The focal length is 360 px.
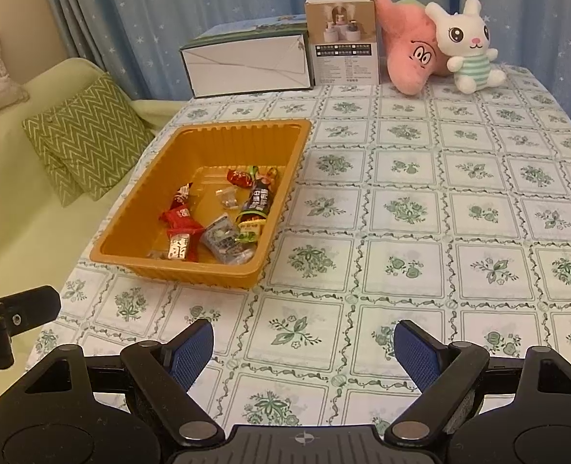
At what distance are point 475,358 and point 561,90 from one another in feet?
3.34

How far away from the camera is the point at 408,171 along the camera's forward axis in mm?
477

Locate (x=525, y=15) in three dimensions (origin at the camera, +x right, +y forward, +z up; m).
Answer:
(0.562, 0.611, 0.523)

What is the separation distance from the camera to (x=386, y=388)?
286 mm

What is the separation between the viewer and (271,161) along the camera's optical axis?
53.2 cm

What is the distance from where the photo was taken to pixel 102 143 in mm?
1188

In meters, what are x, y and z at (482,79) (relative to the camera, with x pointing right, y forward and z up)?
(0.376, 0.584, 0.298)

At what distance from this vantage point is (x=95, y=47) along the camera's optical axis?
129.3cm

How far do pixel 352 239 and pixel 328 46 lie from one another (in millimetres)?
442

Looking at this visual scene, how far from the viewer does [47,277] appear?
95.1 cm

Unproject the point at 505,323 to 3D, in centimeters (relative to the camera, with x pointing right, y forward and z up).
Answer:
(21.2, 29.9, -8.9)

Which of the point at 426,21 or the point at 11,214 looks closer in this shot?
the point at 426,21

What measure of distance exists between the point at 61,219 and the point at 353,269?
3.811 feet

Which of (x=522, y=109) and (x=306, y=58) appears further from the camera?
(x=306, y=58)

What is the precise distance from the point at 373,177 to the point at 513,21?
607 millimetres

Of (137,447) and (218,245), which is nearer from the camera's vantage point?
(137,447)

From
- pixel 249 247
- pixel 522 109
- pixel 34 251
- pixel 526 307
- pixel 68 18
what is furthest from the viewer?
pixel 68 18

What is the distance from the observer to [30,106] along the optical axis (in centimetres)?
107.0

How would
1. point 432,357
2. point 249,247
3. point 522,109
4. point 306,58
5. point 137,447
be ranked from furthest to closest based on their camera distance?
point 306,58
point 522,109
point 249,247
point 432,357
point 137,447

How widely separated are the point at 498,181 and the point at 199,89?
0.63 meters

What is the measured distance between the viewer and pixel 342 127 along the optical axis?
22.76 inches

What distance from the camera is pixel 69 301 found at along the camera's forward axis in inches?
16.52

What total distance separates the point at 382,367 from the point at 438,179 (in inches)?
10.84
